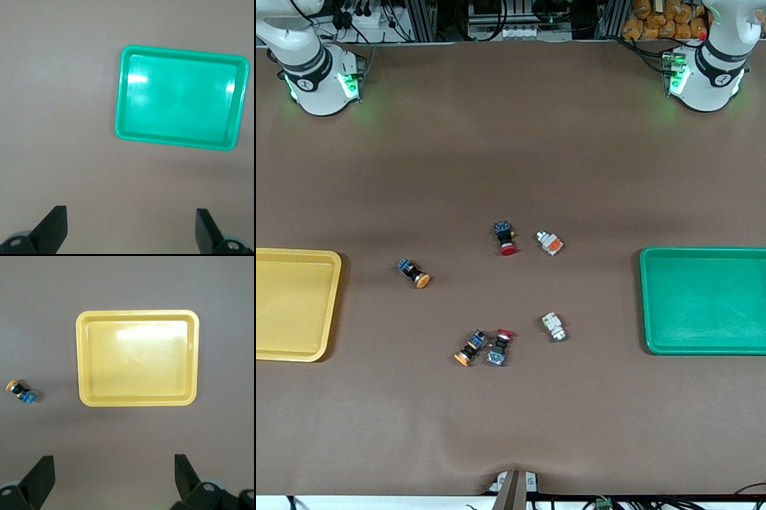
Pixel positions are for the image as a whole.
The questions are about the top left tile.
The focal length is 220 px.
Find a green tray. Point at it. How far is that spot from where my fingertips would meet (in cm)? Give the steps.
Where the fingertips would meet: pixel (131, 221), depth ≈ 16.4 cm
Green tray: pixel (183, 98), depth ≈ 61.2 cm
Forward = object depth − fingertip depth = 61.2 − 16.4 = 44.8 cm
Right of the fingertips ≈ 11.5 cm
Down from the fingertips ≈ -17.4 cm
Total distance = √(forward² + right² + down²) = √(44.8² + 11.5² + (-17.4)²) = 49.4 cm
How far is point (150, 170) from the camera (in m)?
0.653
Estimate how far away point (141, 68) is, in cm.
60.3
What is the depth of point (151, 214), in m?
0.677
